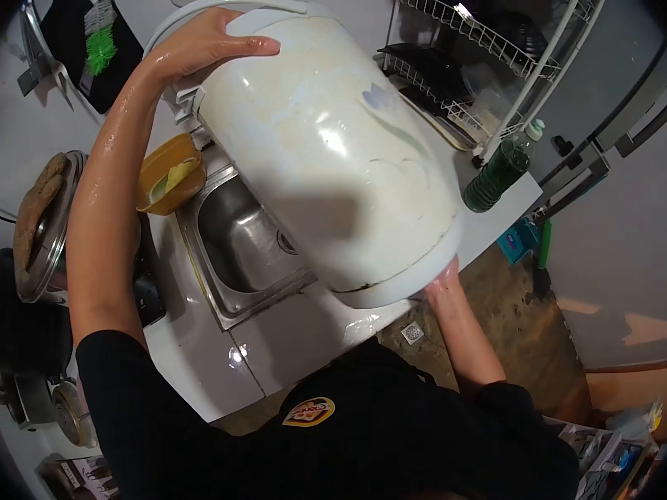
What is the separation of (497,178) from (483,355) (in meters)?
0.322

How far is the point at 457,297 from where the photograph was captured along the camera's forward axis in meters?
0.337

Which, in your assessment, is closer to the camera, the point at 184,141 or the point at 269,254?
the point at 184,141

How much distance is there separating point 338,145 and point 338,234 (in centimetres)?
8.4

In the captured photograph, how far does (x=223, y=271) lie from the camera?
59.3 cm

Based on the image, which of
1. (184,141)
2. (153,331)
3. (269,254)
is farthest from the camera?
(269,254)

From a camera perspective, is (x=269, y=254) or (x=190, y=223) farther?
(x=269, y=254)

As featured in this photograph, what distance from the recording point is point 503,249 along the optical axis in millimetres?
1375

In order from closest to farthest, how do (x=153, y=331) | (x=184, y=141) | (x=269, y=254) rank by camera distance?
(x=153, y=331) < (x=184, y=141) < (x=269, y=254)

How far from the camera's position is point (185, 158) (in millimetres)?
534

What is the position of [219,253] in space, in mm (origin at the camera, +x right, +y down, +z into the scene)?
(-290, 10, 608)

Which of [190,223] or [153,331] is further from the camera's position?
[190,223]

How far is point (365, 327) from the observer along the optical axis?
451 millimetres

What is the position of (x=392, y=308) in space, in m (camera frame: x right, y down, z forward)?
(0.111, 0.110, 0.463)

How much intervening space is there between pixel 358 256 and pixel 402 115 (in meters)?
0.161

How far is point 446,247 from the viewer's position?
265 millimetres

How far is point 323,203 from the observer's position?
0.235 m

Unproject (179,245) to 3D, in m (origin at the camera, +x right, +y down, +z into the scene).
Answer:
(-0.339, -0.008, 0.494)

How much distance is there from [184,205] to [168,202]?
67mm

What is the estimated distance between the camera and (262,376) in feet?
1.374

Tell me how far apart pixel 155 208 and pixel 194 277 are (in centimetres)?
17.7

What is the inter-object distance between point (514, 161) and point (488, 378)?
1.181ft

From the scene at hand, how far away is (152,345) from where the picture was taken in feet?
1.345
